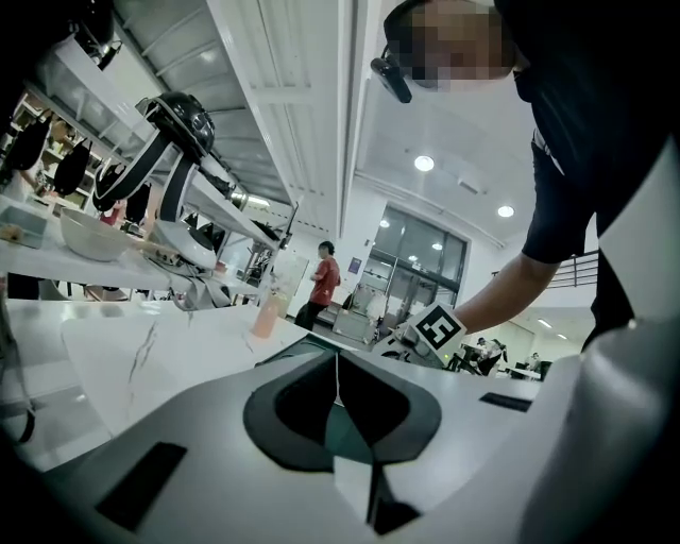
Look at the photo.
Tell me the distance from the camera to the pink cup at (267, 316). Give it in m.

Estimated at 0.44m.

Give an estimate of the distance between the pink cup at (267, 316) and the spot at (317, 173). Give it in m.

Roughly 2.54m in a straight line.

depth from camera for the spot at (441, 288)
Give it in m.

Depth: 4.80m.

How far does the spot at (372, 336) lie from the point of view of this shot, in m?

Maybe 4.15m.

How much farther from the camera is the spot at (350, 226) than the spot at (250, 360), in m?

Something like 4.46m.

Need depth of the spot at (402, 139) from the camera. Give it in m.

It's about 3.13m away.

